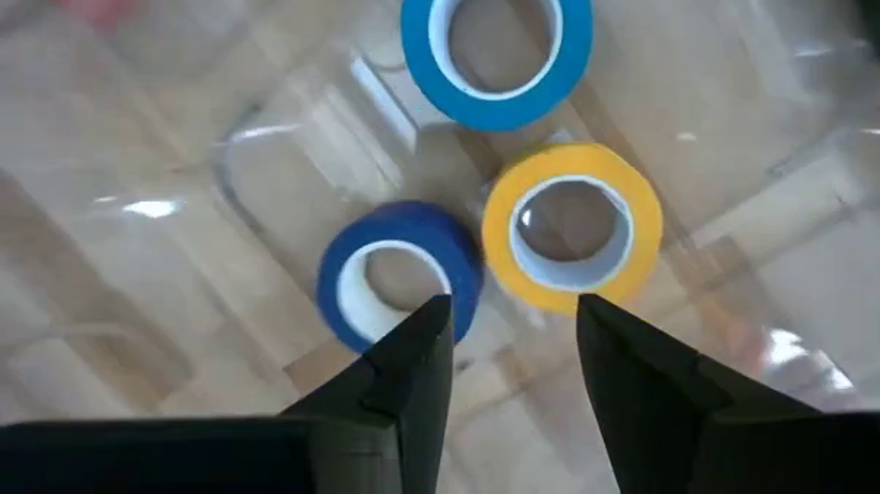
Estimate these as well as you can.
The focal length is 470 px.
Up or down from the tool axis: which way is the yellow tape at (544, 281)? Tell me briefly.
Move down.
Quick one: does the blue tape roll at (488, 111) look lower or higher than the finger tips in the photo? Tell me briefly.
In the photo, the blue tape roll at (488, 111) appears higher than the finger tips.
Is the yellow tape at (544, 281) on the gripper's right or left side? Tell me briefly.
Hmm, right.
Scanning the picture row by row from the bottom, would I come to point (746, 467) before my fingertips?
Yes.
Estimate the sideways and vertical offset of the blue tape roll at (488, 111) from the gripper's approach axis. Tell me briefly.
Shift 0.6 cm to the left and 3.7 cm up.
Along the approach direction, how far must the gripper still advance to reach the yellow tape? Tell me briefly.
Roughly 5.9 cm ahead of the tips.
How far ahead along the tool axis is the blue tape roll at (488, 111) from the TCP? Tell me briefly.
Something like 6.5 cm.
